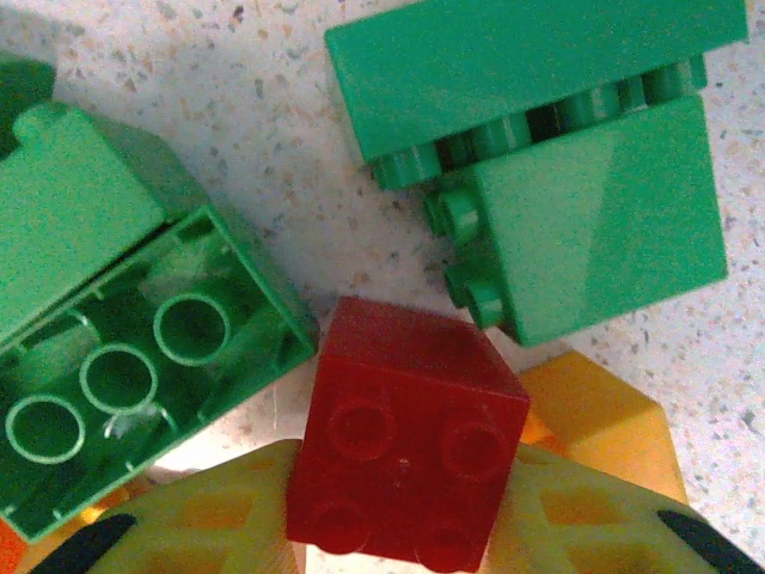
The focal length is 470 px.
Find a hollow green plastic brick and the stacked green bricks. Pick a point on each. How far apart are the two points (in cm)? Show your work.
Hollow green plastic brick: at (120, 359), depth: about 8.5 cm
Stacked green bricks: at (562, 178), depth: about 7.3 cm
Offset across the image: about 8.2 cm
Depth offset = 8.5 - 7.3 = 1.2 cm
Total distance = sqrt(offset across the image^2 + depth offset^2) = sqrt(8.2^2 + 1.2^2) = 8.3 cm
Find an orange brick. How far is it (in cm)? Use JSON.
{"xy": [604, 417], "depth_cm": 8.6}
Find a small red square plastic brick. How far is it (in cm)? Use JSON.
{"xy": [405, 449], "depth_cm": 7.1}
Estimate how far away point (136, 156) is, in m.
0.072
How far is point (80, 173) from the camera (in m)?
0.065
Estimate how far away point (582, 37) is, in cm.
7.0
